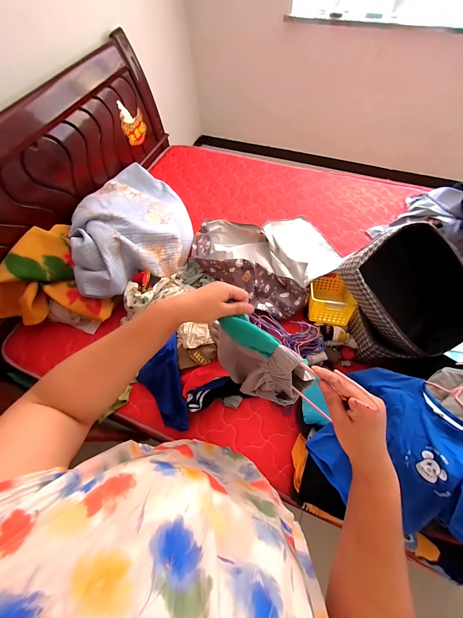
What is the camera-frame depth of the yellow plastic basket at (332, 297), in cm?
110.9
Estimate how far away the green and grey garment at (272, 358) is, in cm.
47.0
